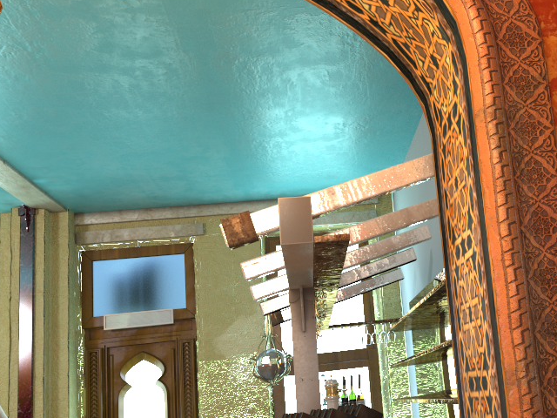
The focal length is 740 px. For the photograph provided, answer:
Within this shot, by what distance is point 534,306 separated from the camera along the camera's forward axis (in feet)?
9.85

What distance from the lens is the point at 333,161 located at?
9564 mm

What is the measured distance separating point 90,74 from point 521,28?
4.45 meters

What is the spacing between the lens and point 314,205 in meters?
4.45

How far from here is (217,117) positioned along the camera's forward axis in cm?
795

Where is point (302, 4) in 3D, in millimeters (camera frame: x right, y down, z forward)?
(171, -1545, 5767)

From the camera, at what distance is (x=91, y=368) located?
1092 centimetres

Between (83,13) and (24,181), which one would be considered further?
(24,181)

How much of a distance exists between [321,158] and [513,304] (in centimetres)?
658

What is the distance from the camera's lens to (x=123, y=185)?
10.1 metres

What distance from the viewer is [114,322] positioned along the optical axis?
11.0 metres

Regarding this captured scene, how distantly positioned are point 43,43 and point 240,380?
19.1 ft

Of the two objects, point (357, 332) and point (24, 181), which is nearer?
point (24, 181)

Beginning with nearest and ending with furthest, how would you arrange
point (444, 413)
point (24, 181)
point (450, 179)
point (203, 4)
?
point (450, 179) < point (203, 4) < point (444, 413) < point (24, 181)

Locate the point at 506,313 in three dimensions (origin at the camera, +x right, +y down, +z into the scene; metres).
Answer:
(0.95, 0.44, 2.97)

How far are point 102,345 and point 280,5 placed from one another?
6707 millimetres

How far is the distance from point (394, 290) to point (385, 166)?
2.04 metres

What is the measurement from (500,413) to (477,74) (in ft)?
4.96

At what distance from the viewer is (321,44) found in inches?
252

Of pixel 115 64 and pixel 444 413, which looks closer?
pixel 115 64

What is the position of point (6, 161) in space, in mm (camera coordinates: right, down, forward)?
(-2877, -506, 8966)

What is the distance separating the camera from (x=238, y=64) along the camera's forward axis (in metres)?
6.74

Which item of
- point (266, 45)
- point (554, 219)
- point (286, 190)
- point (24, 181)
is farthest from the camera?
point (286, 190)
